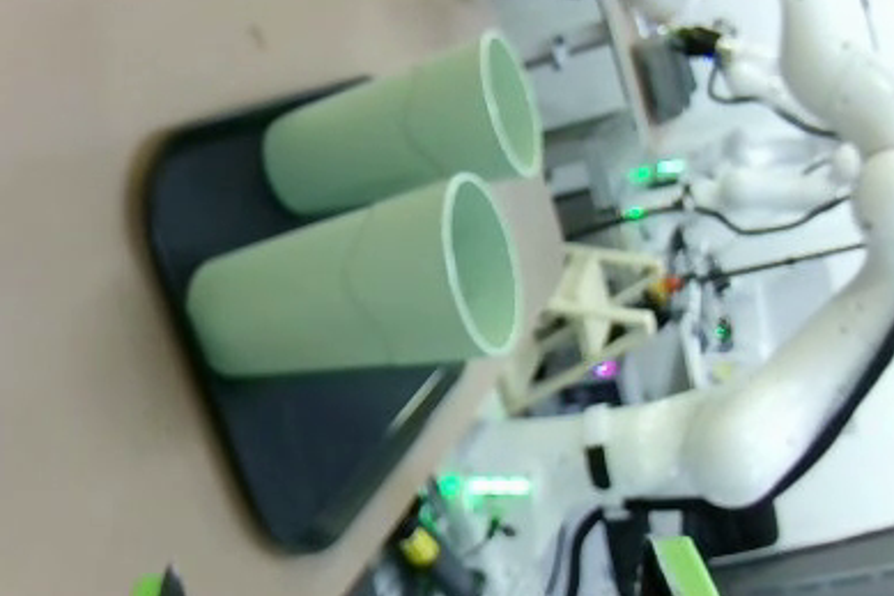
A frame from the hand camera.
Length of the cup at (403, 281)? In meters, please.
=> 0.170 m
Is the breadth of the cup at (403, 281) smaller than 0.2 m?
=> Yes
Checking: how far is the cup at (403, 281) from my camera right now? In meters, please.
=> 0.367 m
